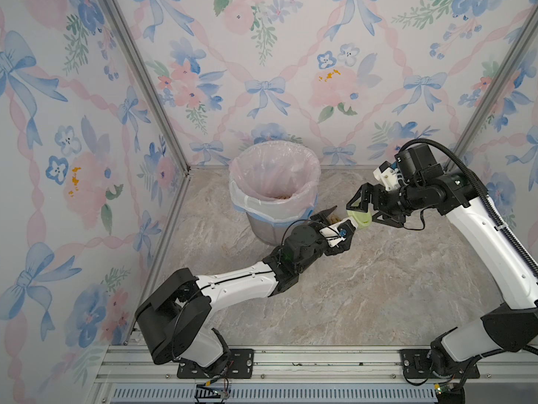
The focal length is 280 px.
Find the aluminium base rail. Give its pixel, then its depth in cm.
(374, 376), 75.5 cm
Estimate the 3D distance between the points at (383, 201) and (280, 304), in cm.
47.6
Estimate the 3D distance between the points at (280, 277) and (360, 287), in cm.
40.0
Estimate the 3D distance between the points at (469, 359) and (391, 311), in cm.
24.9
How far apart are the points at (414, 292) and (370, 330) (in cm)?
19.4
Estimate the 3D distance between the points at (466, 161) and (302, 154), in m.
0.746
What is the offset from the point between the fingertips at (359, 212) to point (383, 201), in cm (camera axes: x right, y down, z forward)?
3.5, -3.1, -9.2
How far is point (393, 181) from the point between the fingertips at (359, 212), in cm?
11.8
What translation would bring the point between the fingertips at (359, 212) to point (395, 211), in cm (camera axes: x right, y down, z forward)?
5.7, -1.0, -10.5
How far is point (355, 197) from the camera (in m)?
0.662
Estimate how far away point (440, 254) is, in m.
0.974
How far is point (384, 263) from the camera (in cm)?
95.2
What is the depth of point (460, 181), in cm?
48.2
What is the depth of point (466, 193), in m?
0.472
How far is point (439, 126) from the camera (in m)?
1.110
